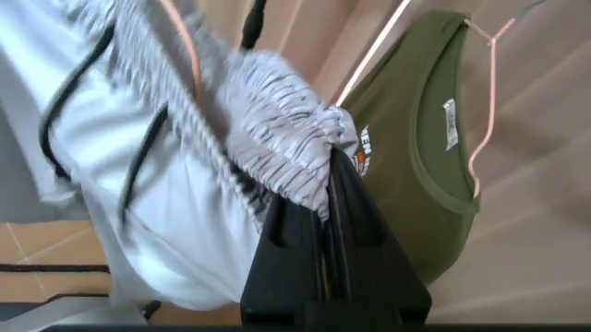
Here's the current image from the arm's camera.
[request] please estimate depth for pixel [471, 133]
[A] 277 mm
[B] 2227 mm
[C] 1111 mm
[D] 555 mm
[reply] [D] 555 mm
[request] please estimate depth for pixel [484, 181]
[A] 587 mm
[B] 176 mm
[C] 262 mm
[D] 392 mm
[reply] [A] 587 mm
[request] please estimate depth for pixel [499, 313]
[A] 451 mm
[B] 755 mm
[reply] [B] 755 mm
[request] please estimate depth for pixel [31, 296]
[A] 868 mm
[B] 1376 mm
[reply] [A] 868 mm
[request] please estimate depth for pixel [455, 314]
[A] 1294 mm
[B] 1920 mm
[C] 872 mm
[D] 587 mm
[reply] [C] 872 mm
